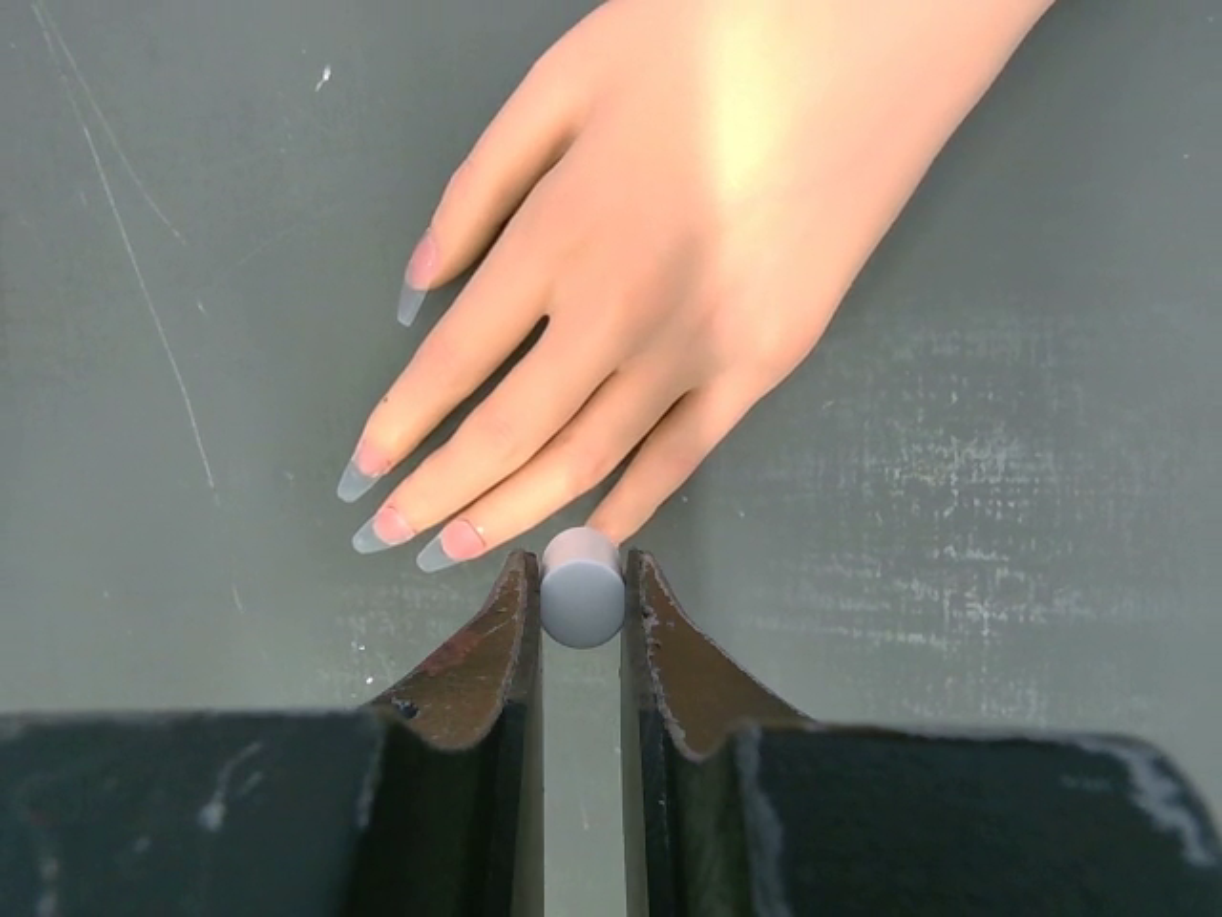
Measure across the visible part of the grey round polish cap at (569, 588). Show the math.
True size ~ 1.4 cm
Edges: (541, 588), (623, 588)
Size in pixels = 623 - 541 = 82 px
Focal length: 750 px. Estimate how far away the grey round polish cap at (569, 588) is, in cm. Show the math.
Distance = focal length * true size / size in pixels = 750 * 1.4 / 82 = 12.8 cm
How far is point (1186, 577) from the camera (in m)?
0.171
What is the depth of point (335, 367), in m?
0.203
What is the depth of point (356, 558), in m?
0.210
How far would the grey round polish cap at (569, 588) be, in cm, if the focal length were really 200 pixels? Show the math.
Distance = focal length * true size / size in pixels = 200 * 1.4 / 82 = 3.4 cm
